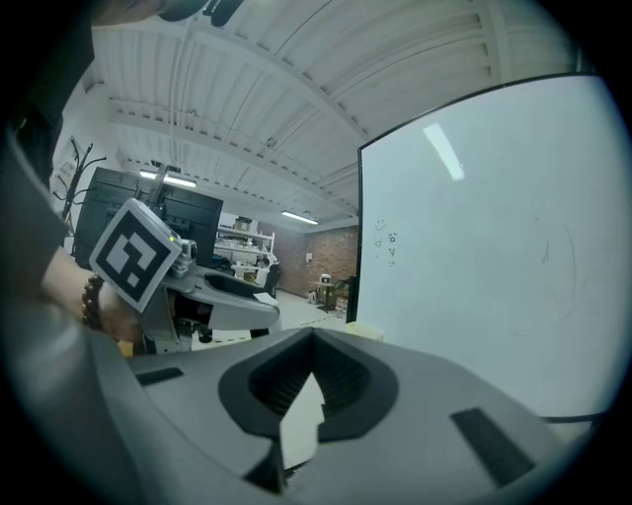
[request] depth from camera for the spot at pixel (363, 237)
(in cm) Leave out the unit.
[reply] 52.7
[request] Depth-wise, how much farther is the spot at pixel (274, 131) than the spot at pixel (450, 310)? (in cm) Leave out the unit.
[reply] 144.5
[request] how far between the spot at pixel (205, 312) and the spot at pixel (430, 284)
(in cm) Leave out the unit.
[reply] 44.8
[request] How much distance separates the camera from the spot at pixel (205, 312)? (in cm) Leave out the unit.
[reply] 11.3
